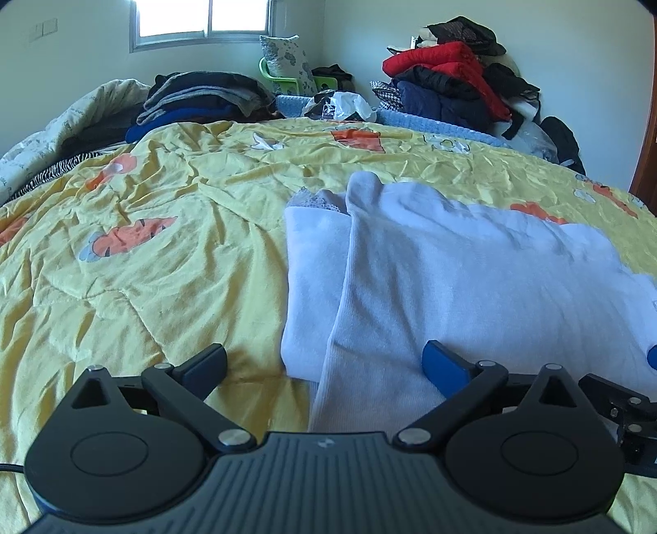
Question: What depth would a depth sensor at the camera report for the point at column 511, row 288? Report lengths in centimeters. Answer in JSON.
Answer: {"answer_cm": 18.5}

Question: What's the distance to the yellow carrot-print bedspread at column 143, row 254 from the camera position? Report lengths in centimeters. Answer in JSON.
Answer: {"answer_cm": 20.5}

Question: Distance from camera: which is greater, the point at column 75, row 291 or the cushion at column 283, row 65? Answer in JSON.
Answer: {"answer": "cushion at column 283, row 65"}

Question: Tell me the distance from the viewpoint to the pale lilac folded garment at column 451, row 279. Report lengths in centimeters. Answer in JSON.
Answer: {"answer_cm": 19.0}

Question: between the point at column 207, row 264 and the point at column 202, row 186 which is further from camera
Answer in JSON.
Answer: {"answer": "point at column 202, row 186"}

